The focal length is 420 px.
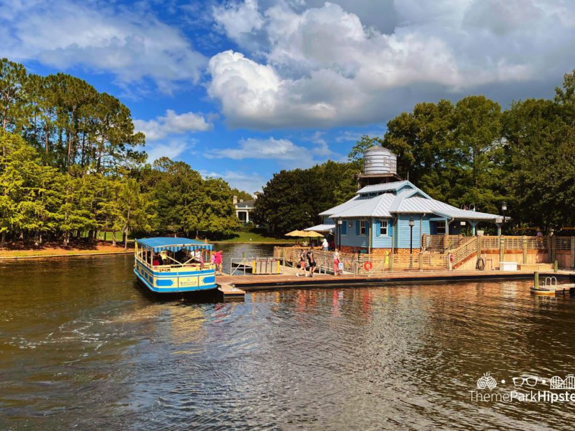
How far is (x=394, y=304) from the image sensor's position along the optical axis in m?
24.0

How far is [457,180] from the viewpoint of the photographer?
59748 mm

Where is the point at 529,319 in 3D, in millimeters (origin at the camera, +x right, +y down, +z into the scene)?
(11620, 5014, 20206)

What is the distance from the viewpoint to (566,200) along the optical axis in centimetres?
3727

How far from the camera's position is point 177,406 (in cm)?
1098

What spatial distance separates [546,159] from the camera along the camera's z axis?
4365 cm

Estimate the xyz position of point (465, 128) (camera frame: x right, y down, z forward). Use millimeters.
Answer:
(25226, -12369, 59672)

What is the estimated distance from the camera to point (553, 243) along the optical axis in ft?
128

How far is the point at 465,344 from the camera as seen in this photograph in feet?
52.9

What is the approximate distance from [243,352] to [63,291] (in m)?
18.2

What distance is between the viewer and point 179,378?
42.1 ft

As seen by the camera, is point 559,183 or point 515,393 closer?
point 515,393

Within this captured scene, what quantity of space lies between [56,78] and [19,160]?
19388 millimetres

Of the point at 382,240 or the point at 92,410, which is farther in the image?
the point at 382,240

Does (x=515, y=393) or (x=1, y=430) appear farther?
(x=515, y=393)

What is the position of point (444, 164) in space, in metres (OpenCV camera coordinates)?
(23.43, -7.59, 62.79)

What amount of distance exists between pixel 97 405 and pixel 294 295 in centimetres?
1653

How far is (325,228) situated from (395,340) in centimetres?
3721

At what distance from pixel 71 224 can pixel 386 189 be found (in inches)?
1785

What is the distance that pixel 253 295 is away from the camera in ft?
88.7

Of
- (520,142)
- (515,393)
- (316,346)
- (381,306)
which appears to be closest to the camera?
(515,393)

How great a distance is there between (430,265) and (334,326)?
63.7 ft

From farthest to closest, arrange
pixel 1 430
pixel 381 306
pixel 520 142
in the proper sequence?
pixel 520 142, pixel 381 306, pixel 1 430
